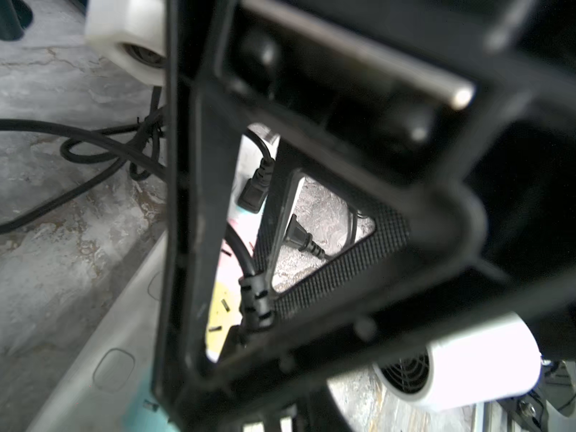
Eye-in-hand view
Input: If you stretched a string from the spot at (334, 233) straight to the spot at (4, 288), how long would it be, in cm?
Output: 24.6
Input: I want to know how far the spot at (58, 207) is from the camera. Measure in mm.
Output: 150
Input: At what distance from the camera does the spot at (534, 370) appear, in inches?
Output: 8.1
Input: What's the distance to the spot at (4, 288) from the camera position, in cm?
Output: 12.5
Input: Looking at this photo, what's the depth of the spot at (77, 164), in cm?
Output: 16.4
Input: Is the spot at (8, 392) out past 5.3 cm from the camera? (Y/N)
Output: Y
